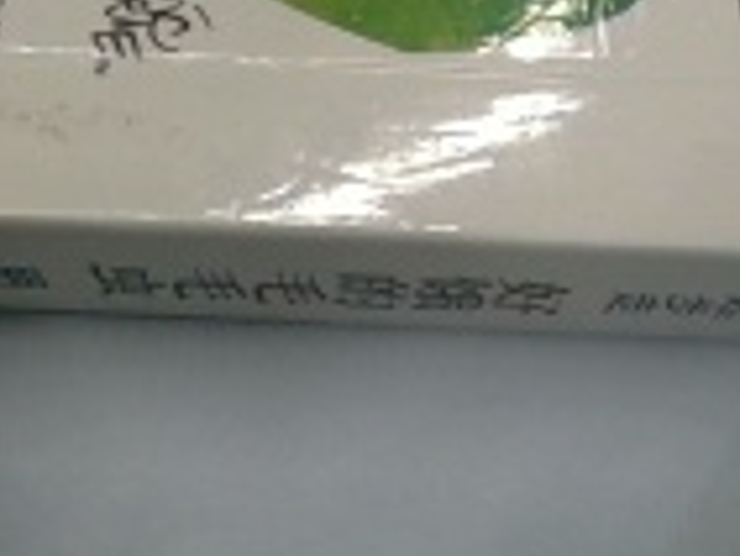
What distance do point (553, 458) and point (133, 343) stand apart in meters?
0.04

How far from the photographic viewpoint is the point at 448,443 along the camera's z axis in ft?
0.32

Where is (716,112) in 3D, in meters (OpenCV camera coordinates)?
(0.025, -0.012, 0.083)

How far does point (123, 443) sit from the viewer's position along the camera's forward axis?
0.10 metres

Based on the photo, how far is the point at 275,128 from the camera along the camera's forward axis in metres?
0.08

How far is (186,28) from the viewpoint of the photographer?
0.08 m

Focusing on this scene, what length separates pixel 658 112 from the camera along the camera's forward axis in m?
0.08

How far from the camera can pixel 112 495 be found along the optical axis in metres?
0.09

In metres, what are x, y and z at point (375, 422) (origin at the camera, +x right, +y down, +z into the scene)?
(0.000, 0.012, 0.097)

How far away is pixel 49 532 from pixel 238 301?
0.079 feet

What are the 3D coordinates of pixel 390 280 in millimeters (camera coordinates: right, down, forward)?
(2, 0, 84)

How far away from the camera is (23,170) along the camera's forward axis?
0.260 feet

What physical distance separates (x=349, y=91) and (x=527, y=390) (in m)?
0.03

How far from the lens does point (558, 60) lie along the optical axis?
84 millimetres

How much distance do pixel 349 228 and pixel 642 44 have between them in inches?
1.06

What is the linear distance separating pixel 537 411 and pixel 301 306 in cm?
2.2

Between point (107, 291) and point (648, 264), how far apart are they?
0.04 m

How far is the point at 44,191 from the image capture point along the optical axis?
0.08 metres
